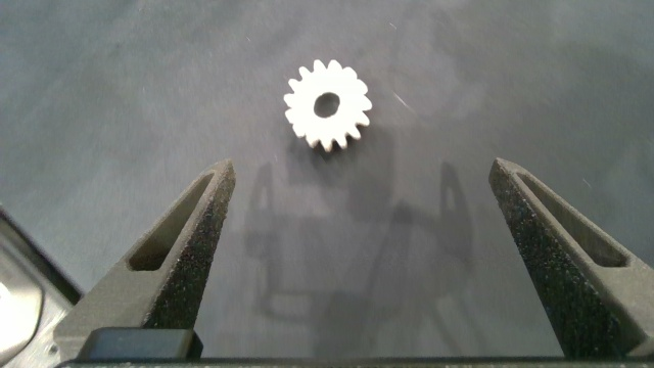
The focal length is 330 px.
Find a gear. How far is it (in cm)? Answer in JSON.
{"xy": [328, 102], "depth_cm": 17.0}
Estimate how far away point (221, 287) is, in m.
0.21
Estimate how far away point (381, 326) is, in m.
0.20
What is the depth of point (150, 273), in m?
0.08
